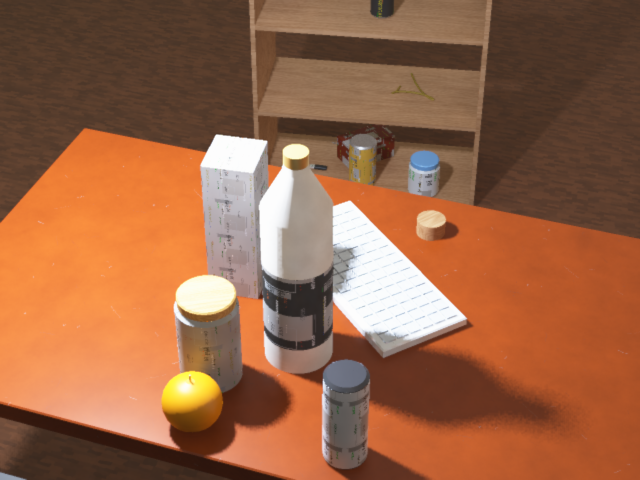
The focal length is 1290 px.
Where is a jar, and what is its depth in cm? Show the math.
Location: (209, 330)
Endpoints: (205, 276), (210, 376)
Size in the image = sqrt((210 - 205)^2 + (376 - 276)^2) = 100 px
Real size: about 12.3 cm
Depth = focal length * real size / size in the image = 1290 * 12.3 / 100 = 158.7 cm
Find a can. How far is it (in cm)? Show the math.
Location: (345, 414)
Endpoints: (323, 415), (368, 415)
Size in the image = 368 - 323 = 45 px
Real size: about 5.1 cm
Depth = focal length * real size / size in the image = 1290 * 5.1 / 45 = 146.2 cm
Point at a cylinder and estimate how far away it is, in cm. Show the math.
Location: (431, 225)
Endpoints: (429, 240), (432, 211)
Size in the image = sqrt((432 - 429)^2 + (240 - 211)^2) = 29 px
Real size: about 4.4 cm
Depth = focal length * real size / size in the image = 1290 * 4.4 / 29 = 195.7 cm
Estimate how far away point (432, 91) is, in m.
3.070
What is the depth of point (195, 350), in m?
1.555
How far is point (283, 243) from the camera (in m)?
1.509
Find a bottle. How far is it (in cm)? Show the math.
Location: (297, 267)
Endpoints: (261, 259), (332, 259)
Size in the image = 332 - 261 = 71 px
Real size: about 8.5 cm
Depth = focal length * real size / size in the image = 1290 * 8.5 / 71 = 154.4 cm
